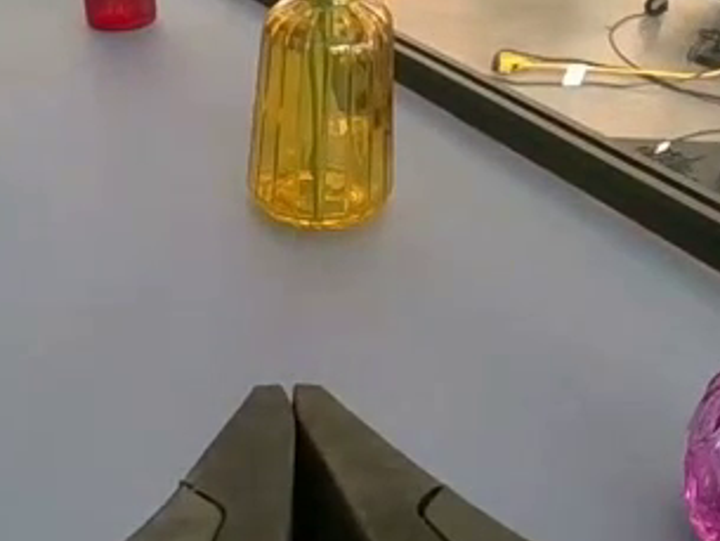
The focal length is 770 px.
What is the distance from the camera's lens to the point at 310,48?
31.3cm

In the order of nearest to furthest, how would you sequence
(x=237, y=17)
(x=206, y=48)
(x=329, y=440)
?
1. (x=329, y=440)
2. (x=206, y=48)
3. (x=237, y=17)

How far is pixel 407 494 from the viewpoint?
73 mm

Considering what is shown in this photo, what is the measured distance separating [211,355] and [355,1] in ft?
0.500

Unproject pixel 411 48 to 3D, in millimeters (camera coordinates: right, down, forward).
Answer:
(29, -137, 488)

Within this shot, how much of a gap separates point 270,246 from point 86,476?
13.9cm

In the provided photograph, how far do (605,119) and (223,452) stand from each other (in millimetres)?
2458

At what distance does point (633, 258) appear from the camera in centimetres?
35.6

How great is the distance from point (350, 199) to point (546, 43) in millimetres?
2649

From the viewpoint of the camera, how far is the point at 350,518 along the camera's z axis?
0.233 feet

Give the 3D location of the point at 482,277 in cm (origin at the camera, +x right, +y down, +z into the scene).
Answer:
(5.0, 0.3, 33.6)

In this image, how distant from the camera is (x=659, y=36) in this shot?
2.909 m

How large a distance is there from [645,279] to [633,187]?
60 millimetres

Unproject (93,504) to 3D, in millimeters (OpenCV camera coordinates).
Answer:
(-83, 73, 226)

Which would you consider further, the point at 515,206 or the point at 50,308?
the point at 515,206

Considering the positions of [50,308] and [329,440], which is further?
[50,308]

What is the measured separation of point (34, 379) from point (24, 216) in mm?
111

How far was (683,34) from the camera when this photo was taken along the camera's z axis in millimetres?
2934

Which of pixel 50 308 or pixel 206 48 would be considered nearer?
pixel 50 308

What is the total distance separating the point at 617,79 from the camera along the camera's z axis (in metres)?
2.618

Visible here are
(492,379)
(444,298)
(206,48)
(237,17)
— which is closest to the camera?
(492,379)

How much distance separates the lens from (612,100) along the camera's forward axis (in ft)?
8.182

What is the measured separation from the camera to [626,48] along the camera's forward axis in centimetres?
280.0
